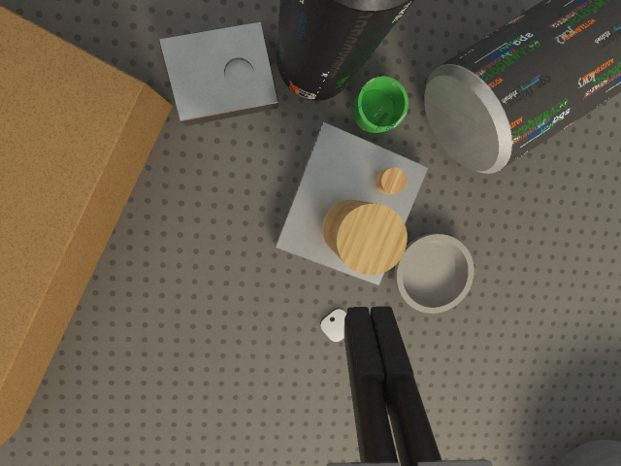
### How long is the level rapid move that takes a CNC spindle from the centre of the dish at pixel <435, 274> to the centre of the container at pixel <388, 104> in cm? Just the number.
12.4

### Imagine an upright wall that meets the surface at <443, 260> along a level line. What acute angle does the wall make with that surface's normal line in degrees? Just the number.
0

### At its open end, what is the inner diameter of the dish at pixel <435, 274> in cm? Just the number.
5.0

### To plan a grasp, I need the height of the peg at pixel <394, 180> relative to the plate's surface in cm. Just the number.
1.3

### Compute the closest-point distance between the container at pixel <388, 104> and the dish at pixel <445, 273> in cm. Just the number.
7.8

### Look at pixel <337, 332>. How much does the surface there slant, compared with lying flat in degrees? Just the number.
0

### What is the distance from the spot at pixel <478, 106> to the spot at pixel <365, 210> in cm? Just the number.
8.4

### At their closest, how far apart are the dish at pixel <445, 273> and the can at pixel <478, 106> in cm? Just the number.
4.8

